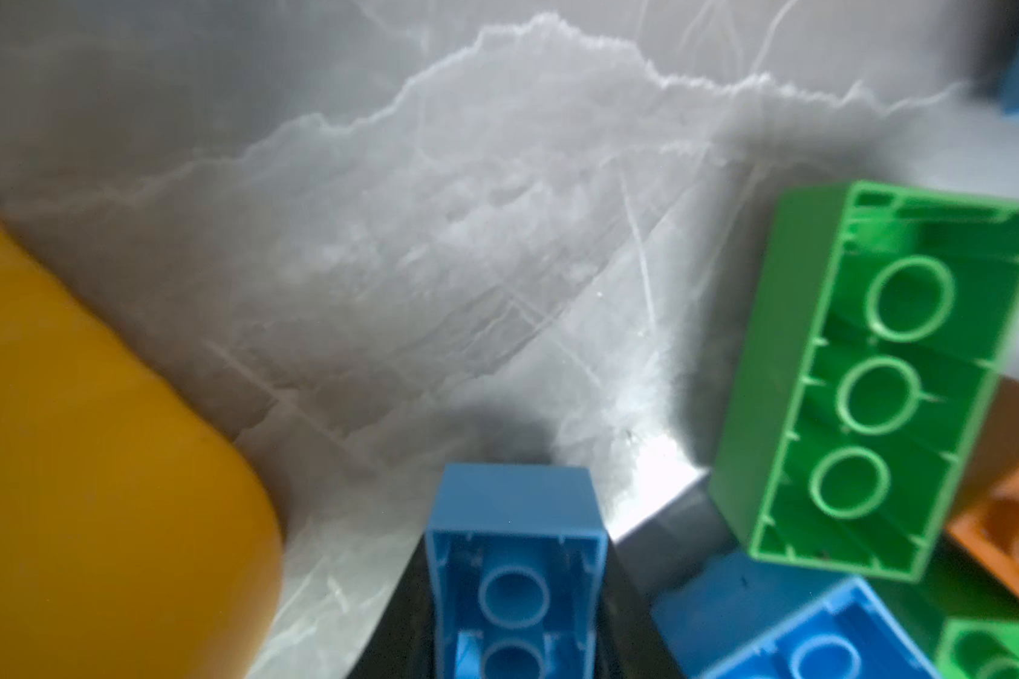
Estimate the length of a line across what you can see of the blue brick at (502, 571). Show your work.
Physical size ≈ 3.0 cm
Edge pixels: (430, 571), (603, 571)
Size in pixels = 603 - 430 = 173 px
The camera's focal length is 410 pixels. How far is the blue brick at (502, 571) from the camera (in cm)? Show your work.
Depth = focal length · physical size / size in pixels = 410 · 3.0 / 173 = 7.1 cm
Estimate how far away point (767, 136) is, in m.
0.081
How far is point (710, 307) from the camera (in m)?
0.089
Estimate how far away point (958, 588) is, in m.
0.090
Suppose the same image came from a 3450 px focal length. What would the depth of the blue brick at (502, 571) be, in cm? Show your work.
Depth = focal length · physical size / size in pixels = 3450 · 3.0 / 173 = 59.8 cm
